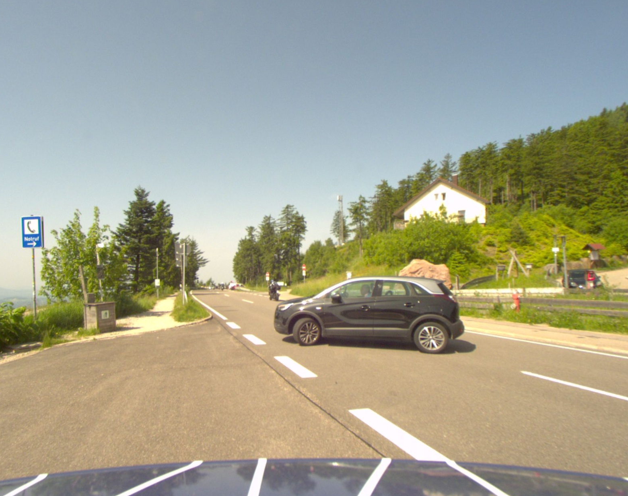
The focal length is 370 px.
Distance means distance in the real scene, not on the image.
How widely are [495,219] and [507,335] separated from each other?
133 feet

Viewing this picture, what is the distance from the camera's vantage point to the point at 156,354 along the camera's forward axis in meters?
7.52

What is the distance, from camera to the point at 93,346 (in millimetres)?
8543

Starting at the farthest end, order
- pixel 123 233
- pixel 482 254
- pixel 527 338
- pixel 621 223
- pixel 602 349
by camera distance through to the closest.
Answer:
pixel 621 223 → pixel 482 254 → pixel 123 233 → pixel 527 338 → pixel 602 349

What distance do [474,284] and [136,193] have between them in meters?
32.4

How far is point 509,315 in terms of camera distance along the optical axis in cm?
1405

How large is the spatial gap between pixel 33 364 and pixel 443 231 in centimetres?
3223

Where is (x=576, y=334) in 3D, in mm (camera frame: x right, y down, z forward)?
(7360, 2517, 11514)

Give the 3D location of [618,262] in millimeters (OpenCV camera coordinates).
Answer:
(30345, 1773, 42138)

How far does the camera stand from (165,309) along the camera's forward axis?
20.3 meters

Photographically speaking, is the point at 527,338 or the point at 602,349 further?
the point at 527,338

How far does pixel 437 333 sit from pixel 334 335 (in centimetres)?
204

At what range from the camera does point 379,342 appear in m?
7.86

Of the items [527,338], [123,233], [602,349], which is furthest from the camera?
[123,233]

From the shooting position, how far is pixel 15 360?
7542 mm

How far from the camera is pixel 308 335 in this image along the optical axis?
26.5 feet

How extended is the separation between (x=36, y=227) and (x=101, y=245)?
237 inches

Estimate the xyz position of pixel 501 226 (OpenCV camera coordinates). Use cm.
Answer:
(2173, -232, 4756)

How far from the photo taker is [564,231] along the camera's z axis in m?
49.1

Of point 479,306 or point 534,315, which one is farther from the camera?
point 479,306

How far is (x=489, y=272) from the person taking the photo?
3535cm

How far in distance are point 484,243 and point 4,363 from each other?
138 ft
